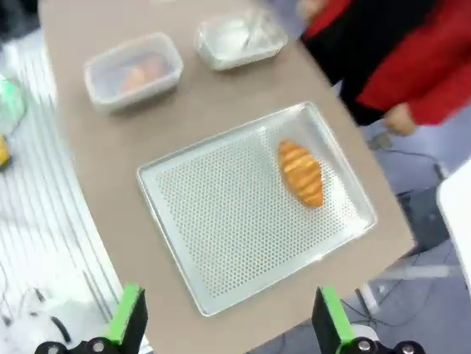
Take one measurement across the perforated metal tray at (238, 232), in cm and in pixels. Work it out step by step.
Physical size ~ 30.3 cm
Opposite edges: (224, 133), (292, 273)
Size in the image = sqrt((292 - 224)**2 + (273 - 133)**2) = 156 px
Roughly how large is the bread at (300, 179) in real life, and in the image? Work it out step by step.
Physical size ~ 11.2 cm
Opposite edges: (298, 145), (303, 203)
Size in the image = sqrt((303 - 298)**2 + (203 - 145)**2) = 58 px
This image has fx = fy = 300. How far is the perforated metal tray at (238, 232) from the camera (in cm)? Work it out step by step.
Depth = focal length * physical size / size in the image = 300 * 30.3 / 156 = 58.3 cm
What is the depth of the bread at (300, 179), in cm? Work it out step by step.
Depth = focal length * physical size / size in the image = 300 * 11.2 / 58 = 57.9 cm
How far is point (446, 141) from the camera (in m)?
1.764
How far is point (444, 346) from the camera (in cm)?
144.8
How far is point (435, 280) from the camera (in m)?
1.517
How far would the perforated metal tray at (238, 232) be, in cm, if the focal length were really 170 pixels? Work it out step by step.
Depth = focal length * physical size / size in the image = 170 * 30.3 / 156 = 33.0 cm
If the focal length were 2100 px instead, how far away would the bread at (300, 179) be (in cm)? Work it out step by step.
Depth = focal length * physical size / size in the image = 2100 * 11.2 / 58 = 405.5 cm
